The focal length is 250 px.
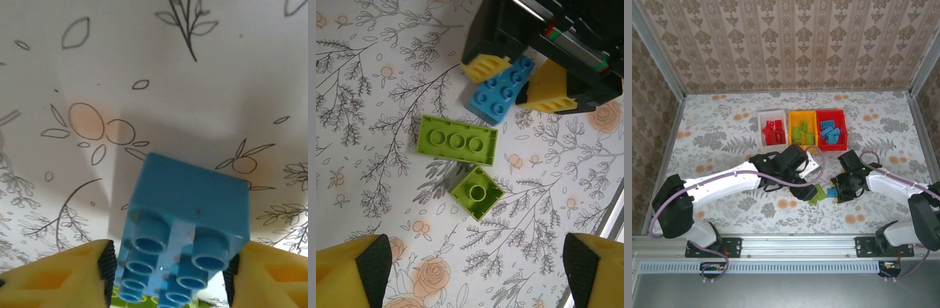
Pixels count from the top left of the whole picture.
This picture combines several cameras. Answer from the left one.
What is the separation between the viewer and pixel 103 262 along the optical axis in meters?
0.076

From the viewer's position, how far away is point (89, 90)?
6.5cm

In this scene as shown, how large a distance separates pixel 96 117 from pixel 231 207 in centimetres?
4.4

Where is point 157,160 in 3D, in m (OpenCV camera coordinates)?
(0.001, 0.002, 0.072)

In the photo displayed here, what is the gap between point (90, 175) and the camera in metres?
0.089

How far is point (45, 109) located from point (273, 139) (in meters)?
0.062

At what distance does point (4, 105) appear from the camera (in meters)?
0.075

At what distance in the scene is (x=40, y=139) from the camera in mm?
82

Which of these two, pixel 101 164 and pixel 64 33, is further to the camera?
pixel 101 164

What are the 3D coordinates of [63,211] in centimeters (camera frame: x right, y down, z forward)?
(-4.0, 2.5, 11.2)

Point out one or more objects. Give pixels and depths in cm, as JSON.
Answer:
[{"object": "blue brick", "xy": [182, 221], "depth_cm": 6.2}]

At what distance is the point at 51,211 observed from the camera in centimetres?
11.5

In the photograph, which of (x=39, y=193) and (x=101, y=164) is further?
(x=39, y=193)

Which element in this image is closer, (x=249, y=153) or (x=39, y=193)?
(x=249, y=153)

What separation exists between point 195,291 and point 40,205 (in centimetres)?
7.4

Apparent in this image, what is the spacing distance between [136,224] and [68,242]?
0.082 meters

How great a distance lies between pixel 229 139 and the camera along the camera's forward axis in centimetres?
6.4

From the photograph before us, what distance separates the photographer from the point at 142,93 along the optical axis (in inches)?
2.42
